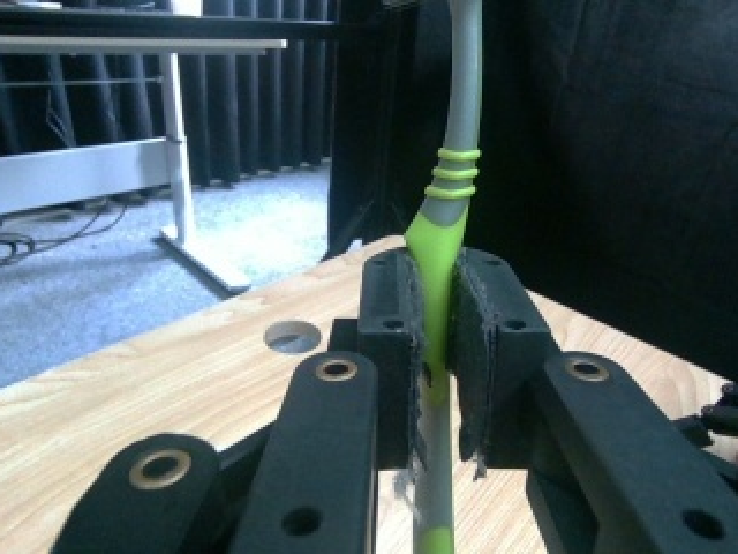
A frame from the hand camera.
The spot at [38, 393] lies at roughly 35 cm from the camera.
Of the spot at [580, 146] and the toothbrush at [439, 245], the shallower in depth is the toothbrush at [439, 245].
The straight-line distance between the toothbrush at [439, 245] and the spot at [413, 148] is 125 cm.
The spot at [70, 421] lies at roughly 34 cm from the camera.
